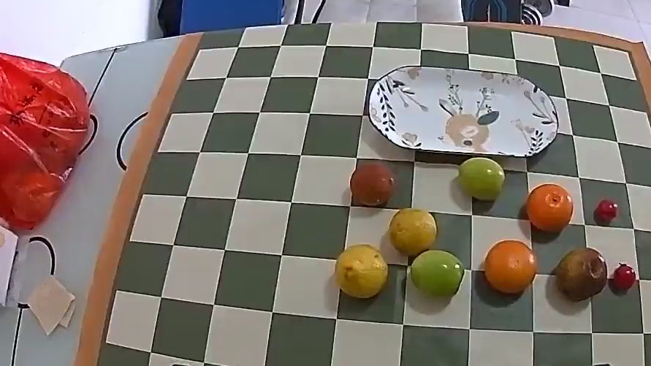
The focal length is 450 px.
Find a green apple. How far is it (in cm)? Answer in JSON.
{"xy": [480, 177], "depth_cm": 56.0}
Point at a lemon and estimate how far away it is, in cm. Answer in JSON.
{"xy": [413, 230], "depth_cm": 52.9}
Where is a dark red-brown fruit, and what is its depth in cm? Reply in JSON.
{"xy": [372, 185], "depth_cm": 55.4}
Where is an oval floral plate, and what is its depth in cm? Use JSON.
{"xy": [464, 113], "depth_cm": 64.4}
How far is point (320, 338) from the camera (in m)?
0.52
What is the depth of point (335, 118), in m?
0.65
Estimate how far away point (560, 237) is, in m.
0.57
